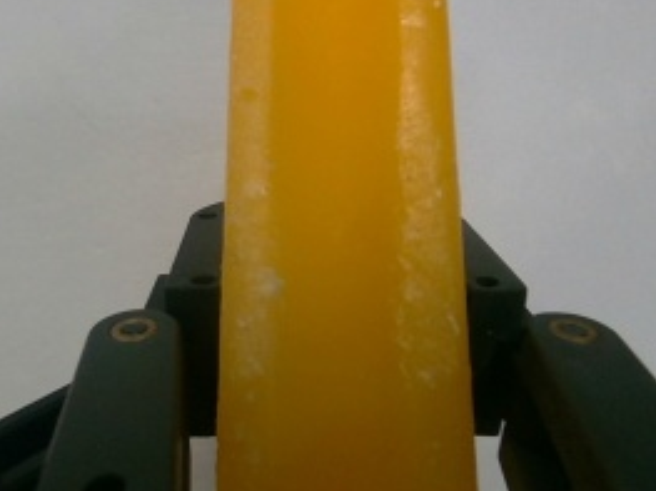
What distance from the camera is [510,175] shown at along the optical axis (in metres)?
0.172

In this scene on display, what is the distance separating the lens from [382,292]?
0.241ft

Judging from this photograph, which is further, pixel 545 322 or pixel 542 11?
pixel 542 11

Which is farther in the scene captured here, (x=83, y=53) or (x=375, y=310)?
(x=83, y=53)

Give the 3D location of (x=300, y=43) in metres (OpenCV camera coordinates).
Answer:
(-0.004, -0.030, 0.081)

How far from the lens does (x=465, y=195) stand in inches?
6.59

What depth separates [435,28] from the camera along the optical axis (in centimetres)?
8.5

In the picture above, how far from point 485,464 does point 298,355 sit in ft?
0.337

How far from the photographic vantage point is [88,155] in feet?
0.488

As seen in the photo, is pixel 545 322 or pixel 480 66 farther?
pixel 480 66

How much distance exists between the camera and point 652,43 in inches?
7.51

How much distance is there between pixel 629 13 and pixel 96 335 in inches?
7.90

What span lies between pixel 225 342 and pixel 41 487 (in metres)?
0.029

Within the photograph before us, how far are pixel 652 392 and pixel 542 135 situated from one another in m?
0.125

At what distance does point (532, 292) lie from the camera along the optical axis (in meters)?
0.165

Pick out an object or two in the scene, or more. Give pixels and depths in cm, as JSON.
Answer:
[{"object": "orange sponge-like block", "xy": [342, 272], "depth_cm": 7.4}]

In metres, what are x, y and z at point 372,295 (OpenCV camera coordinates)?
(0.006, 0.007, 0.073)

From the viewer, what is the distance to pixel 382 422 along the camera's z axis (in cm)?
6.9
